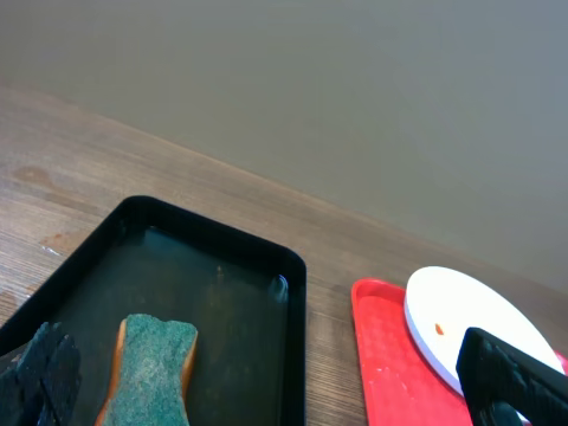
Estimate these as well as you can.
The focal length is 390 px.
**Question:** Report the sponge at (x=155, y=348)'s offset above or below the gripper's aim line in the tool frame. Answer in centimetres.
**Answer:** down: 11.7

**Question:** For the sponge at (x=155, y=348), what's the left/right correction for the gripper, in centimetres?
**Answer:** left: 7.4

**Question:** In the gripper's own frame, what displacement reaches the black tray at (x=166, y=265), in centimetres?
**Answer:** left: 9.6, then down: 12.8, then forward: 22.8

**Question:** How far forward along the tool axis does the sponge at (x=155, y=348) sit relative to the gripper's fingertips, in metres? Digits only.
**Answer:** 0.115

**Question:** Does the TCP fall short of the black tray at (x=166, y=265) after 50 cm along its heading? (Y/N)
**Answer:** N

